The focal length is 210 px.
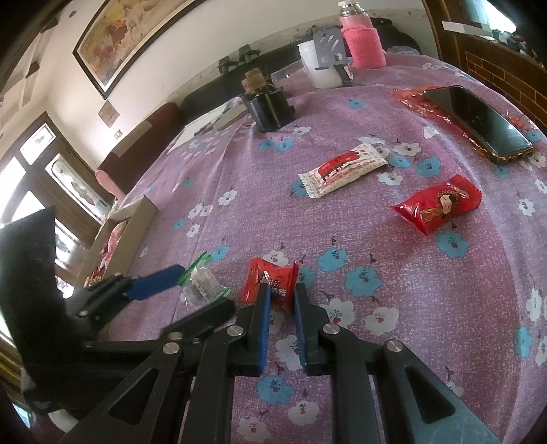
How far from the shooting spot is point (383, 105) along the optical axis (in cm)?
20.2

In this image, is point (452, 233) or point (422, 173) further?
point (422, 173)

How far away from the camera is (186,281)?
0.536 ft

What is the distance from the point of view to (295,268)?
12.2 cm

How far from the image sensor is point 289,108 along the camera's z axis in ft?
0.890

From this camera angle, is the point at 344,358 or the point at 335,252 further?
the point at 335,252

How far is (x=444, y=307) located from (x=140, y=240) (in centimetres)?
36.4

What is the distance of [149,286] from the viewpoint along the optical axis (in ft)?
0.504

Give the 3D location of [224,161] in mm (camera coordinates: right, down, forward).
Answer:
(-80, -107, 288)

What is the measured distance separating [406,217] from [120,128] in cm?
286.3

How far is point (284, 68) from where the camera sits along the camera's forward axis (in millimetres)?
340

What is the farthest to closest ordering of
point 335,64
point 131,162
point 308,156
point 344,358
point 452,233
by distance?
1. point 131,162
2. point 335,64
3. point 308,156
4. point 452,233
5. point 344,358

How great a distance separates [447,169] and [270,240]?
159 mm

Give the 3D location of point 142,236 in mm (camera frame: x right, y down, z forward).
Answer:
(-215, 2, 281)

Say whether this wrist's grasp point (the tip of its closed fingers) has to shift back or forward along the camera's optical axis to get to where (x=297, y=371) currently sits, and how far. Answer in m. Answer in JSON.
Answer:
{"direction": "back", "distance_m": 0.029}

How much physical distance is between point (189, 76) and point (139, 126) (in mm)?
624

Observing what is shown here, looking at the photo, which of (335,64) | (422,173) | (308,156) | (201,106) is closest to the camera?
(422,173)

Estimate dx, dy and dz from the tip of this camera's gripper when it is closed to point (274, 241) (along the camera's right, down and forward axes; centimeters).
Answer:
(-0.5, -3.1, 3.6)

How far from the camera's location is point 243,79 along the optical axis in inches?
46.89

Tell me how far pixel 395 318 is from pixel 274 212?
0.130 meters

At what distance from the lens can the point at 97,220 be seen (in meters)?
2.326

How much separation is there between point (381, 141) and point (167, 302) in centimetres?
26.5

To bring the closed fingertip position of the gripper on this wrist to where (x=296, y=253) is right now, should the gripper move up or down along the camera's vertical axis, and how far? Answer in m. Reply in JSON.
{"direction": "up", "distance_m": 0.023}

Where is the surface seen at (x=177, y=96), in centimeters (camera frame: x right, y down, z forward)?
(-94.5, -129.2, 148.0)

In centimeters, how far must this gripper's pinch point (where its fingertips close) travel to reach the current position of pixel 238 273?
4.6

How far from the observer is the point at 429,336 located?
0.078 m

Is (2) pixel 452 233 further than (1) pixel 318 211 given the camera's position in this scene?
No
